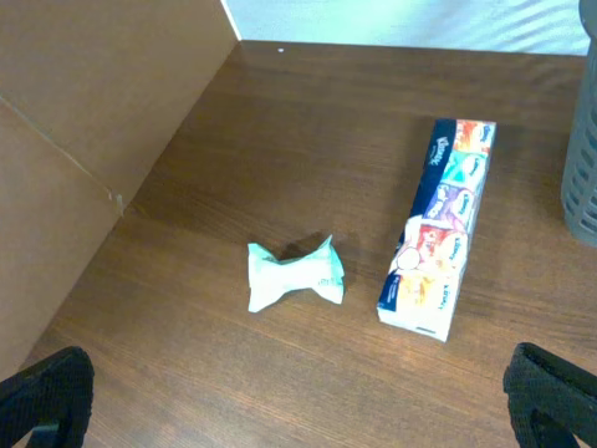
- the point at [383, 37] rearward offset from the point at [67, 317]: 3.8 in.
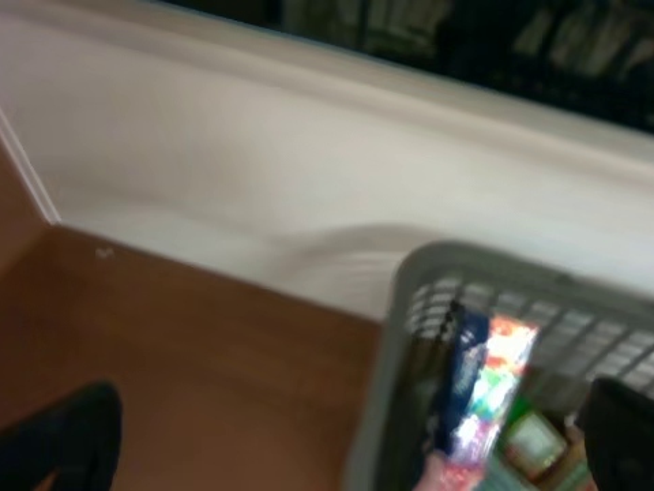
- the point at [322, 203] rearward offset from the point at [611, 138]: 5.8 in.
